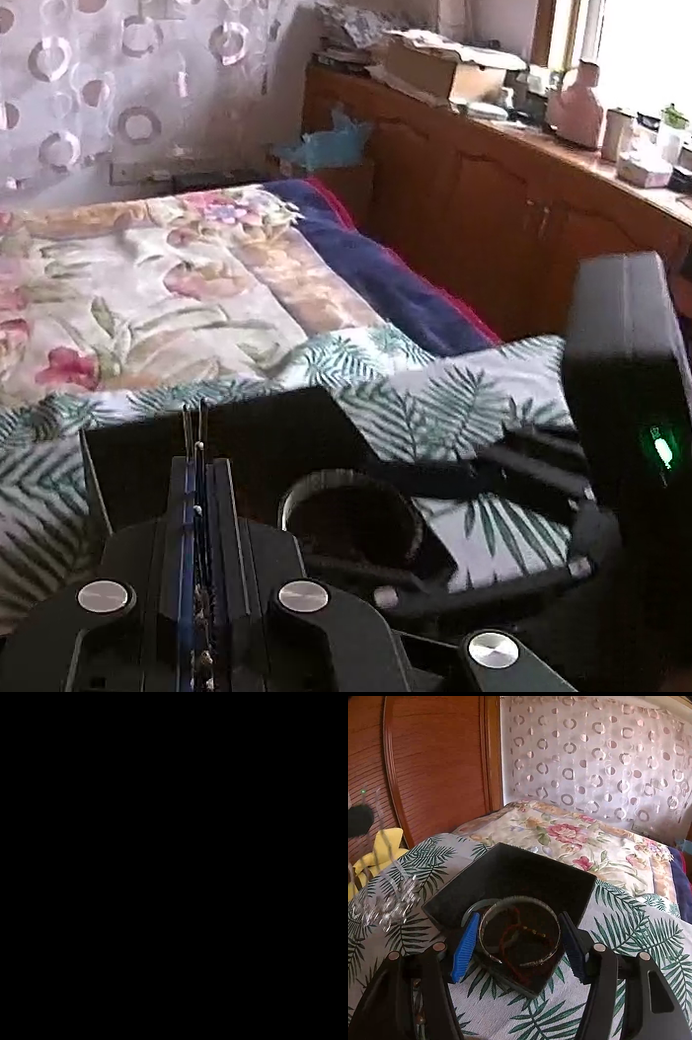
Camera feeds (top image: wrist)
Question: distance camera the cluttered wooden sideboard seen at [546, 167]
(in m) Answer in a sentence.
Answer: Looking through the camera, the cluttered wooden sideboard seen at [546, 167] is about 1.5 meters away.

Question: How far back from the lens is the floral quilt seen at [3, 304] (m)? Answer in a sentence.
Answer: From where the picture was taken, the floral quilt seen at [3, 304] is about 0.9 meters away.

Question: Which is nearest the camera out of the point at [631, 33] and the point at [459, 26]? Answer in a sentence.
Answer: Depth-wise, of the point at [631, 33] and the point at [459, 26], the nearer is the point at [631, 33].

Question: The floral quilt seen at [3, 304] to the cluttered wooden sideboard seen at [546, 167], how far (m)? Answer in a sentence.
Answer: The floral quilt seen at [3, 304] and the cluttered wooden sideboard seen at [546, 167] are 1.3 meters apart.

Question: Checking: how far is the point at [126, 291] from the point at [575, 304] (m)? Answer in a sentence.
Answer: The point at [126, 291] and the point at [575, 304] are 1.0 meters apart.

Question: Which one is closer up, the point at [575, 304] or the point at [283, 115]? Answer in a sentence.
Answer: Between the point at [575, 304] and the point at [283, 115], the lens is nearest to the point at [575, 304].

